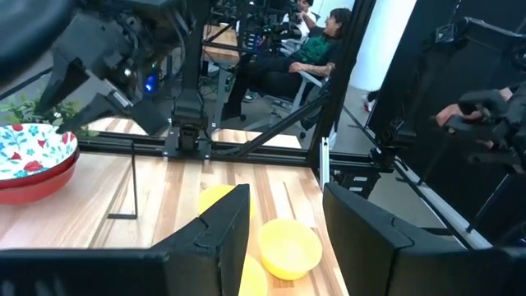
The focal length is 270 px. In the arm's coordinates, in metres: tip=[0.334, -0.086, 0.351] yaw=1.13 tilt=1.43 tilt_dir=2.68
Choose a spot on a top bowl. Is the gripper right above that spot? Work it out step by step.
Top bowl: at (35, 149)
Going straight down, the gripper lands: below the image
Error right in the image ≈ -0.312 m
Error up in the image ≈ 0.232 m
Image right, in the arm's axes = (cos(yaw), sin(yaw)) = (cos(1.13), sin(1.13)) = (0.427, 0.904)
Image up, in the arm's axes = (-sin(yaw), cos(yaw)) = (-0.904, 0.427)
Move = error right * image right + error up * image up = -0.312 * (0.427, 0.904) + 0.232 * (-0.904, 0.427) = (-0.343, -0.183) m
New position = tip + move = (0.334, -0.086) + (-0.343, -0.183) = (-0.009, -0.269) m
Distance to move = sqrt((-0.343)^2 + (-0.183)^2) = 0.389 m
Lined up (within 0.02 m)? 0.389 >= 0.02, so no
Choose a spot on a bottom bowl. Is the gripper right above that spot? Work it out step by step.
Bottom bowl: at (26, 194)
Going straight down, the gripper lands: below the image
Error right in the image ≈ -0.262 m
Error up in the image ≈ 0.150 m
Image right, in the arm's axes = (cos(yaw), sin(yaw)) = (cos(1.13), sin(1.13)) = (0.427, 0.904)
Image up, in the arm's axes = (-sin(yaw), cos(yaw)) = (-0.904, 0.427)
Move = error right * image right + error up * image up = -0.262 * (0.427, 0.904) + 0.150 * (-0.904, 0.427) = (-0.247, -0.173) m
New position = tip + move = (0.334, -0.086) + (-0.247, -0.173) = (0.087, -0.259) m
Distance to move = sqrt((-0.247)^2 + (-0.173)^2) = 0.302 m
Lined up (within 0.02 m)? 0.302 >= 0.02, so no
